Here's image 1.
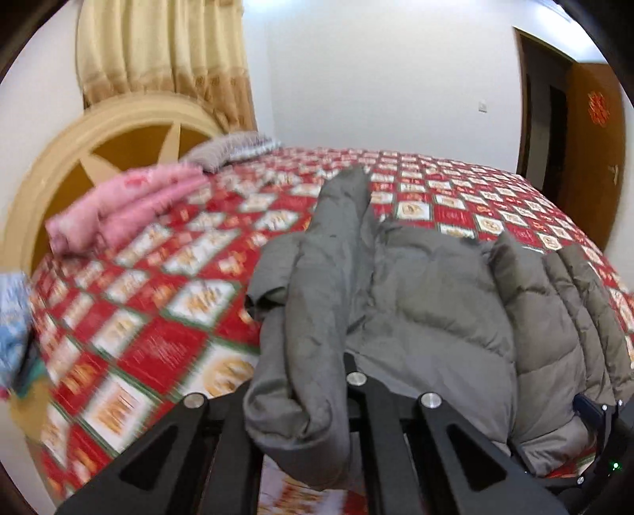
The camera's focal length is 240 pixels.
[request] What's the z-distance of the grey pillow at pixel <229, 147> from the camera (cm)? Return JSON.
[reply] {"answer_cm": 115.0}
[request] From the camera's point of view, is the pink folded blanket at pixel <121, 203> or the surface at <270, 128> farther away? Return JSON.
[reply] {"answer": "surface at <270, 128>"}
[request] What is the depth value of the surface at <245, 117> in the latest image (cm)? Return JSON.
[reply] {"answer_cm": 155.7}
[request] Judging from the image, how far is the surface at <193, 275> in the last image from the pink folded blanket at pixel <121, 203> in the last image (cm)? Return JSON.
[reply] {"answer_cm": 40.2}
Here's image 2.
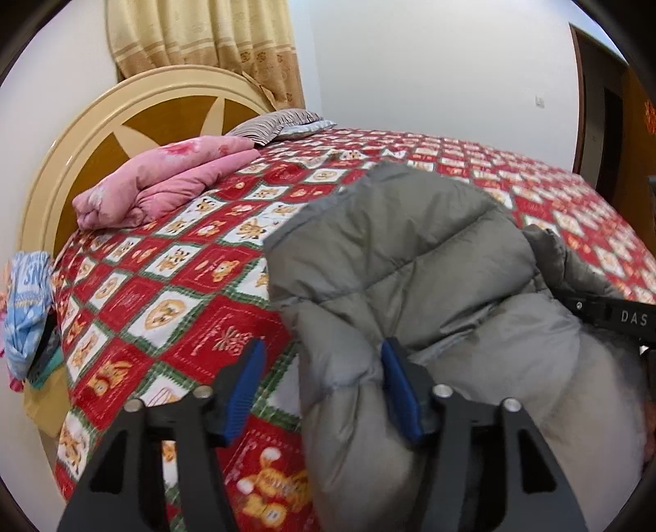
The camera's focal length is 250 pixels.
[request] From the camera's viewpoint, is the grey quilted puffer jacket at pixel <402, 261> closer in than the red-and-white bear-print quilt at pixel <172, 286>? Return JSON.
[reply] {"answer": true}
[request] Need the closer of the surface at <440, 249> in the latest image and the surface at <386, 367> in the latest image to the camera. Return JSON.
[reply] {"answer": "surface at <386, 367> in the latest image"}
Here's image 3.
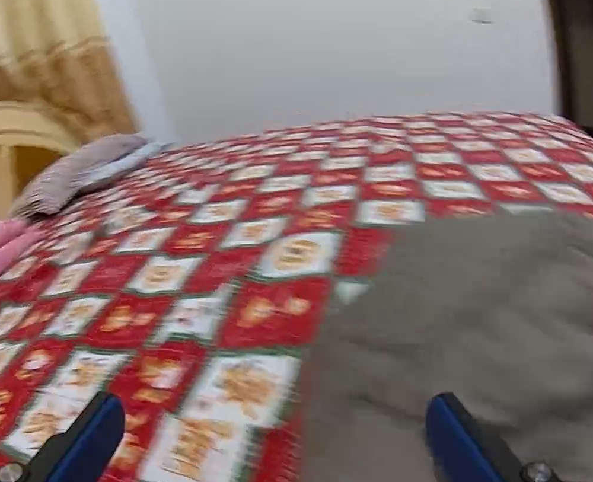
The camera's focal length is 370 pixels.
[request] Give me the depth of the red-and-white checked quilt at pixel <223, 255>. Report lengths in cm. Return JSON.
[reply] {"answer_cm": 47.0}
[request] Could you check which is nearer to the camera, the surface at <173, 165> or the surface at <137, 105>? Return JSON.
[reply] {"answer": "surface at <173, 165>"}
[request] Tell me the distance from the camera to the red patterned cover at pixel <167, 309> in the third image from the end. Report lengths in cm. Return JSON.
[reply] {"answer_cm": 28.5}
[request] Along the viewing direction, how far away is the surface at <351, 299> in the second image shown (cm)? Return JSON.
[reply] {"answer_cm": 13.1}
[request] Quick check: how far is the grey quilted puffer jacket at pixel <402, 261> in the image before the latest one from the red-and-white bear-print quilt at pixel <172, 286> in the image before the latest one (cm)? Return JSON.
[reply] {"answer_cm": 26.3}
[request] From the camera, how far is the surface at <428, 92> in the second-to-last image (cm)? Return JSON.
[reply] {"answer_cm": 150.9}
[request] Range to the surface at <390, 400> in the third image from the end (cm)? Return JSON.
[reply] {"answer_cm": 6.6}
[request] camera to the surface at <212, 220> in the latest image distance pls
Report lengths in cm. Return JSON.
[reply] {"answer_cm": 58.6}
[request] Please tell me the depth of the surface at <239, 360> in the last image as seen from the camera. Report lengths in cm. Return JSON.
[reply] {"answer_cm": 28.4}
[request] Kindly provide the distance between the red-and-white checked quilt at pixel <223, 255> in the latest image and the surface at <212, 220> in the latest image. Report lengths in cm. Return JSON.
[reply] {"answer_cm": 13.5}
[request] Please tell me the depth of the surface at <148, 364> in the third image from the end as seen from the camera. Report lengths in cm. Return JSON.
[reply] {"answer_cm": 20.9}
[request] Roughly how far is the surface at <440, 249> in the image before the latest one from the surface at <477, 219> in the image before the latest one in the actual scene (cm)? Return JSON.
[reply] {"answer_cm": 3.7}
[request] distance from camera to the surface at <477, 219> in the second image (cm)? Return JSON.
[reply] {"answer_cm": 13.3}
